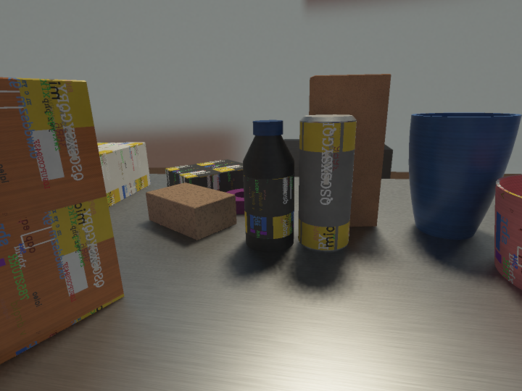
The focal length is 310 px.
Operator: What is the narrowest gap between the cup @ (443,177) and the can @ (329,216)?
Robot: 8 centimeters
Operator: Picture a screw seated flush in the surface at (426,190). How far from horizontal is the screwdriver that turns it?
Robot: 10°
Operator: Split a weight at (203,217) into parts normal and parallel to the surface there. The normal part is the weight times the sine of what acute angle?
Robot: 0°
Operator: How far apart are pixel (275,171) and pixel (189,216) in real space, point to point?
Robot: 12 centimeters
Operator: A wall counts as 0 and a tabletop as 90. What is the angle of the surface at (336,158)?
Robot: 0°
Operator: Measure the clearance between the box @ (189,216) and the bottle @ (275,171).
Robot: 4 centimeters
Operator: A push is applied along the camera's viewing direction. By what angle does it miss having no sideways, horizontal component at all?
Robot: 73°
